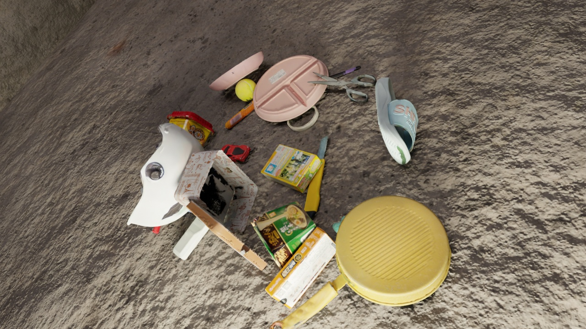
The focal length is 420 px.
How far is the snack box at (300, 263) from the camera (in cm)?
79.7
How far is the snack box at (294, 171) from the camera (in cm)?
98.2
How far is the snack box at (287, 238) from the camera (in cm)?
83.7
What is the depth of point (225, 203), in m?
0.846
